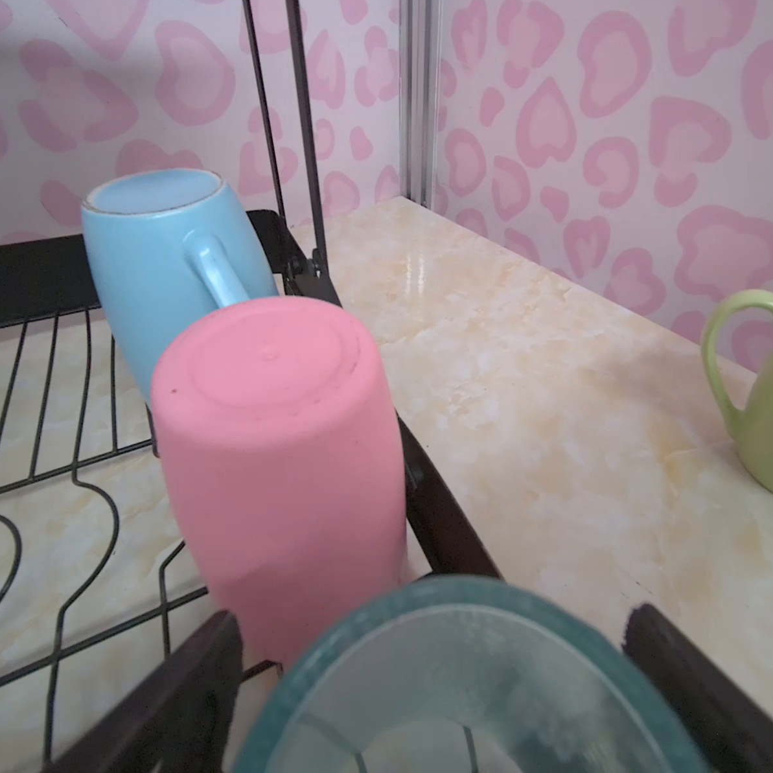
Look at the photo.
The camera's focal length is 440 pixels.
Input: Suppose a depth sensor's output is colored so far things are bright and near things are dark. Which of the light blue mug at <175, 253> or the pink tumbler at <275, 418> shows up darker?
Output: the pink tumbler
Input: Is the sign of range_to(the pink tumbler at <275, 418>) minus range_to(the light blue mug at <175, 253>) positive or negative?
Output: negative
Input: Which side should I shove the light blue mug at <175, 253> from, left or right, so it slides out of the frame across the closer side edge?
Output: right
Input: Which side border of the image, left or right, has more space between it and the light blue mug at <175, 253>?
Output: right
